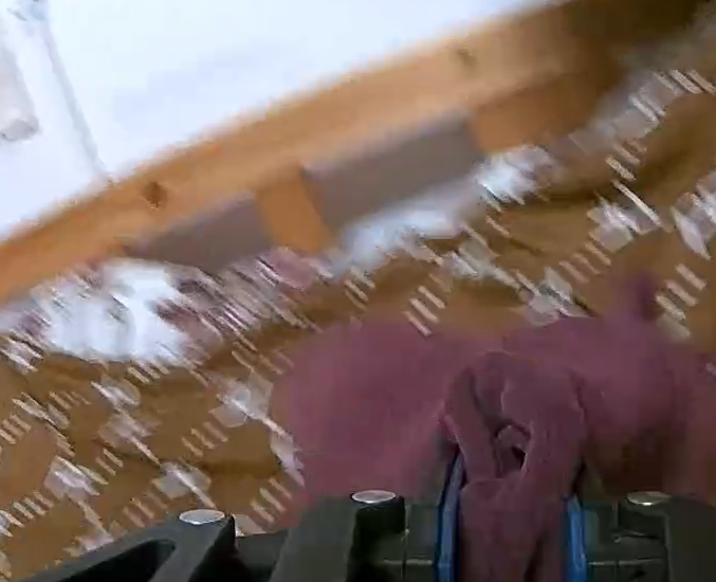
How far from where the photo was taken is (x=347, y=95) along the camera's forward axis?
0.60 m

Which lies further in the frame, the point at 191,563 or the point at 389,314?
the point at 389,314

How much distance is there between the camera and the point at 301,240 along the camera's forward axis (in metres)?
0.66

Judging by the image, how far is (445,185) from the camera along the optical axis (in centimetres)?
63.2

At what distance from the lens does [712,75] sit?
0.35 meters

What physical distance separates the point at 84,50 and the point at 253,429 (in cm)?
44.8

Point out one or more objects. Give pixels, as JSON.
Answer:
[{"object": "cloth", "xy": [503, 403]}]

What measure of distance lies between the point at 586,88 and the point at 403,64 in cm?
14.0

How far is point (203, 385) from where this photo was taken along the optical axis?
54.9 centimetres

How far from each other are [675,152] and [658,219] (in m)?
0.04

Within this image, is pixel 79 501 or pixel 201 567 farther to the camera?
pixel 79 501

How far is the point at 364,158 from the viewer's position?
636 millimetres

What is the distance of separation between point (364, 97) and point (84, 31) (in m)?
0.31

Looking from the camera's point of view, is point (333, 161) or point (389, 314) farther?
point (333, 161)

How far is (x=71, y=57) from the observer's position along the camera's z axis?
2.347ft

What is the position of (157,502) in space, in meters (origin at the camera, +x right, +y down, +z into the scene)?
(-0.128, 0.129, 0.470)

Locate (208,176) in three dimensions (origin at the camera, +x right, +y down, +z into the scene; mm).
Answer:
(-127, -95, 654)

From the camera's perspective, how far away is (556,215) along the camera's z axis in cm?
42.2
